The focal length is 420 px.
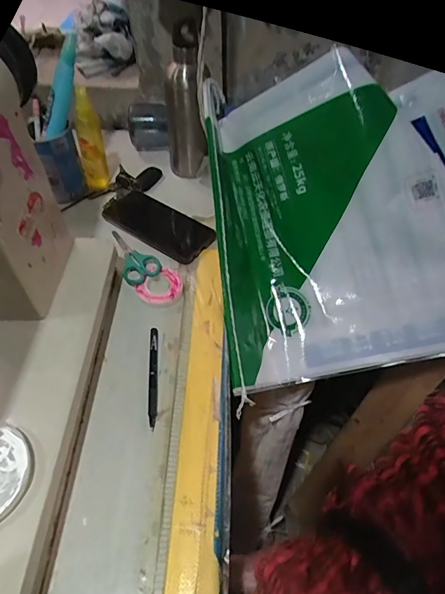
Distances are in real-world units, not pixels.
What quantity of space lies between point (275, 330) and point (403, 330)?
6.97 inches

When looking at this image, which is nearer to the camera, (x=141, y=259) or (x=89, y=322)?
(x=89, y=322)

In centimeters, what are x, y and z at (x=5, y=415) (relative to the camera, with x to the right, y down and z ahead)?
(-20.4, 11.1, 39.2)

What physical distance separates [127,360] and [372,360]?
0.339 metres

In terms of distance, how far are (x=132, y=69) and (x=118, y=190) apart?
26.7cm

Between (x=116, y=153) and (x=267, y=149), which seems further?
(x=116, y=153)

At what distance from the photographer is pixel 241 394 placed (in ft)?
1.695

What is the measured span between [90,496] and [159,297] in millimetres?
242

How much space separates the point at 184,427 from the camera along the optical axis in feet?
1.459

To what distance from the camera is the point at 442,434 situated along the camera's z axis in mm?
283

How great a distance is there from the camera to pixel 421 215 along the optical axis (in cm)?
53.9

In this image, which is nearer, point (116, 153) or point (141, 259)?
point (141, 259)

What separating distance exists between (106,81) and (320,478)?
895 mm

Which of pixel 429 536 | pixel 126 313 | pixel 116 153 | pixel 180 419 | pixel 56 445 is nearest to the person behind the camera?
pixel 429 536

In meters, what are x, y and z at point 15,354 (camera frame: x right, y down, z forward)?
(-0.214, 0.060, 0.430)

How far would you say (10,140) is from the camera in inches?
15.09

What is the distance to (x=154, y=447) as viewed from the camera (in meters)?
0.428

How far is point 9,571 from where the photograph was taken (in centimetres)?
31.8

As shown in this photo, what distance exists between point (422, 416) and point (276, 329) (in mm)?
317

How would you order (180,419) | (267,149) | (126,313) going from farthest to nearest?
(267,149)
(126,313)
(180,419)

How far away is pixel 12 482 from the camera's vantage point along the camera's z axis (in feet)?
1.166

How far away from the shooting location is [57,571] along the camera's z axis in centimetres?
36.2

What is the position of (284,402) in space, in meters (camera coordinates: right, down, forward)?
(0.103, 0.176, 0.692)
